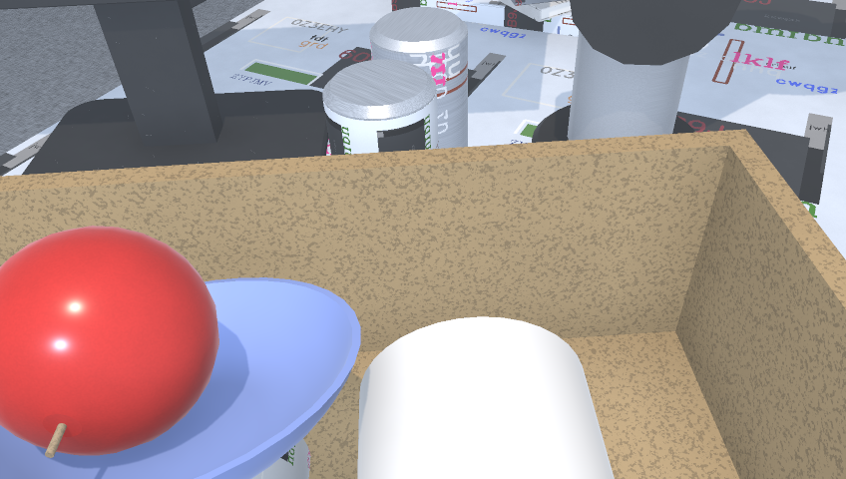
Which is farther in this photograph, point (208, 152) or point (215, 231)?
point (208, 152)

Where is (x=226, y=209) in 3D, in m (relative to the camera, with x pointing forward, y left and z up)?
(0.300, 0.085, 0.013)

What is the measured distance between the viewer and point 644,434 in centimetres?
32.1

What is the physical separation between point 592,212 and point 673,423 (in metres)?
0.108

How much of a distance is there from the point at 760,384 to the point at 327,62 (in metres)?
0.477

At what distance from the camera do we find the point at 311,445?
32.4 cm

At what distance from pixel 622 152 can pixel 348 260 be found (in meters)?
0.132

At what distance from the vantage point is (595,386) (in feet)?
1.125

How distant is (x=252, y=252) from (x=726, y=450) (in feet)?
0.767

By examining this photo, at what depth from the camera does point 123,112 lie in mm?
561

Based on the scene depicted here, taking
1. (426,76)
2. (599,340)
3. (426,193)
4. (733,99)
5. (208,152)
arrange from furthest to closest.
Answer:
(733,99) > (208,152) > (599,340) > (426,76) > (426,193)

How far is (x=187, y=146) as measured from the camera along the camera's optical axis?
0.518 meters

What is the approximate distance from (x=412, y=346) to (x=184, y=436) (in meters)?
0.086

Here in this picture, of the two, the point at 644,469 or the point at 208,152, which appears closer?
the point at 644,469

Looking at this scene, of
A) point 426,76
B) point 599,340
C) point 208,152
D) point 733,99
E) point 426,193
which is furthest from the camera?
point 733,99

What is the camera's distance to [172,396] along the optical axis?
218 mm

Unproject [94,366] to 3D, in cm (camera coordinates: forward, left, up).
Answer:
(20.0, 9.5, -3.7)

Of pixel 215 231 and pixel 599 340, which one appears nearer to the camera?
pixel 215 231

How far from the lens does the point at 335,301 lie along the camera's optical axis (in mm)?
266

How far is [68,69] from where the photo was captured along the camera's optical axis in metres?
2.695

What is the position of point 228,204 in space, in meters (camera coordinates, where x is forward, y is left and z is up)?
(0.299, 0.084, 0.015)

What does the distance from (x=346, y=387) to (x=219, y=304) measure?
8.5cm

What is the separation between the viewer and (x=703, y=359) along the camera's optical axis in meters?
0.333
